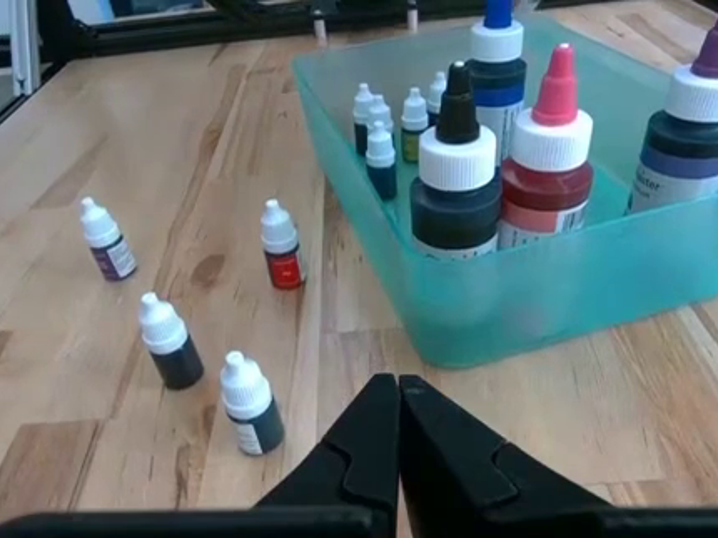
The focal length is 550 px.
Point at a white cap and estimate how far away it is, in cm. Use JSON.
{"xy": [246, 385], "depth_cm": 19.6}
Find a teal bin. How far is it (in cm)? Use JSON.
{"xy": [486, 308], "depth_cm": 20.8}
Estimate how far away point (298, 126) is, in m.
0.45
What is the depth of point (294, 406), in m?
0.23
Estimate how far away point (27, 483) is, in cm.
21.8
